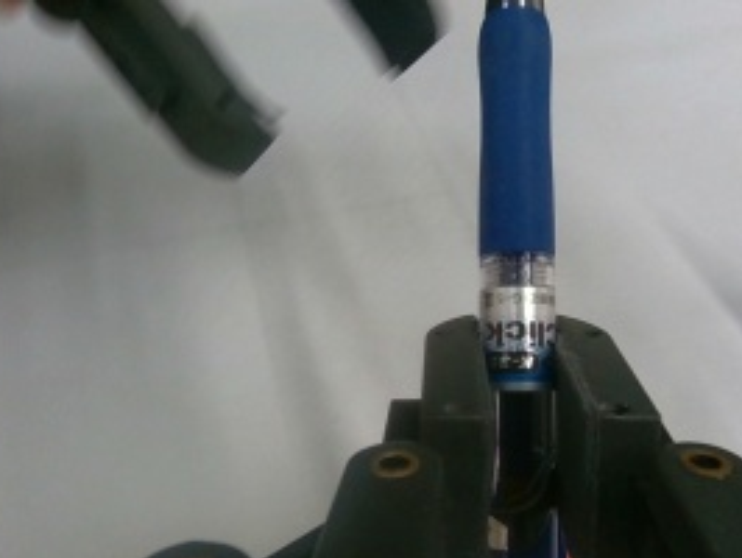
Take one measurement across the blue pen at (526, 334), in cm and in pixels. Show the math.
True span: about 1.0 cm
Edges: (486, 335), (556, 334)
Apparent span = sqrt((556 - 486)^2 + (335 - 334)^2) = 70 px
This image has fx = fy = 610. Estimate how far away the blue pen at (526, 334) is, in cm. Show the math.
Depth = focal length * true span / apparent span = 610 * 1.0 / 70 = 8.7 cm
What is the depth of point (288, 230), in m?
0.254
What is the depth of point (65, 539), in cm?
17.4
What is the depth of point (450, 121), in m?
0.309
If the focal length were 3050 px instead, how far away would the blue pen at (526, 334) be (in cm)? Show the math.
Depth = focal length * true span / apparent span = 3050 * 1.0 / 70 = 43.6 cm
